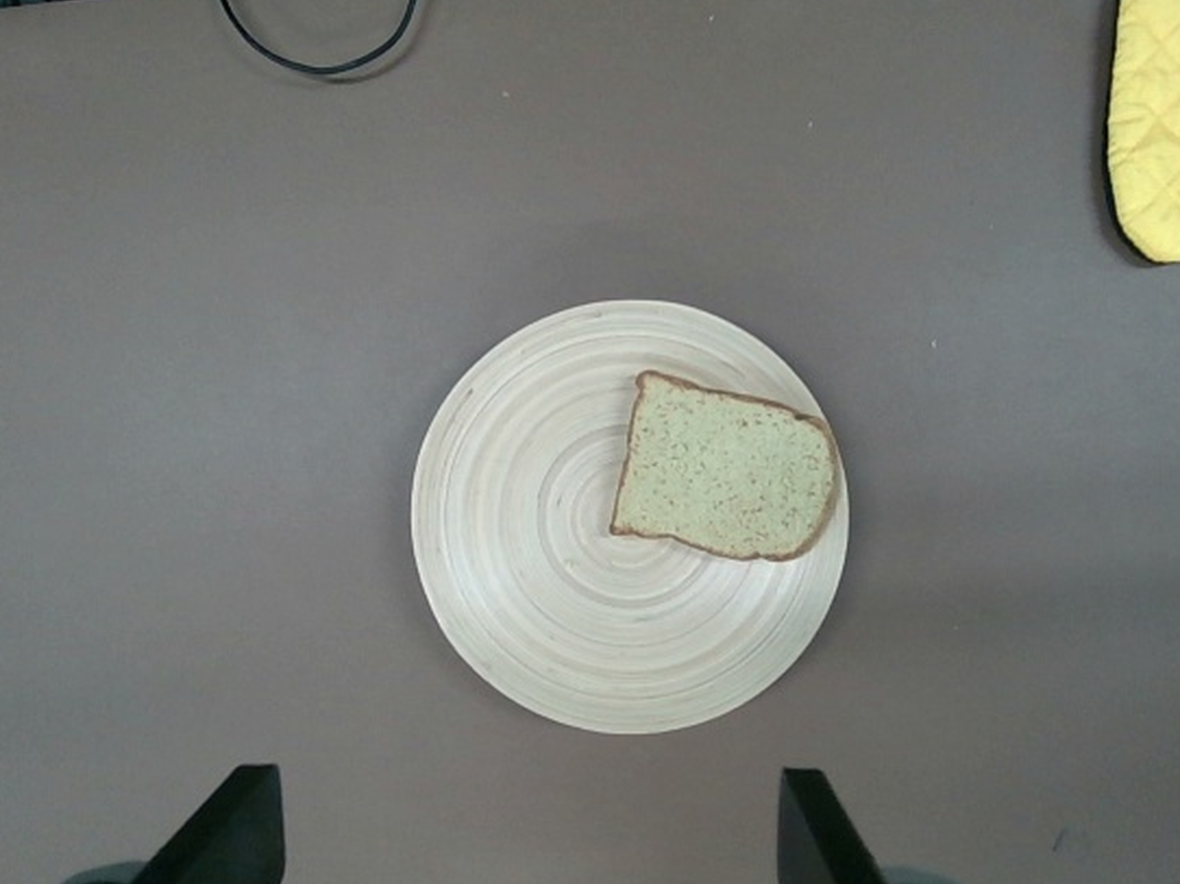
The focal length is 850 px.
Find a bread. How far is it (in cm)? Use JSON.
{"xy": [728, 469], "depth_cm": 56.9}
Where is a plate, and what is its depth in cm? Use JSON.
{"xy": [536, 558], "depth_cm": 60.9}
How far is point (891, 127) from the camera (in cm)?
59.2
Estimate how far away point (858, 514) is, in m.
0.613
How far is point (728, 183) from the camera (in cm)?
60.1
